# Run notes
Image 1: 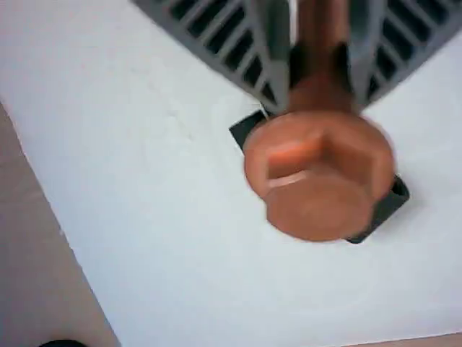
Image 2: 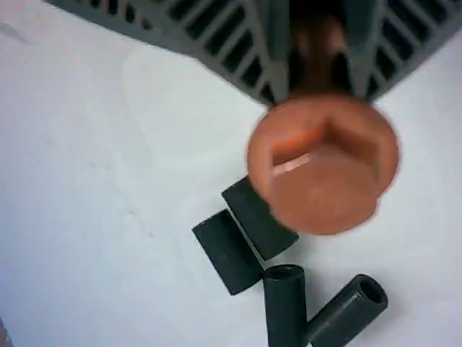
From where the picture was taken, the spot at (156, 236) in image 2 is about 235 mm away.
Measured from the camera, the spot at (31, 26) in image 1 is 293 mm away.
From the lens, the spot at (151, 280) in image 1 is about 355 mm away.
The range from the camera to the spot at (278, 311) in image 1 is 366 mm.
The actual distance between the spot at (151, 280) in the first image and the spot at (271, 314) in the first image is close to 138 mm.
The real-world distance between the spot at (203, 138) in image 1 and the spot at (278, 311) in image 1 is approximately 209 mm.
